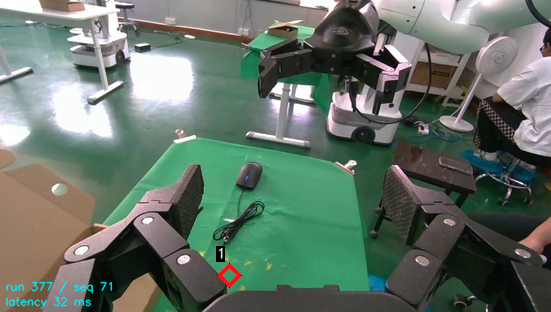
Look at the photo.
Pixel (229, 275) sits 56 centimetres from the camera.
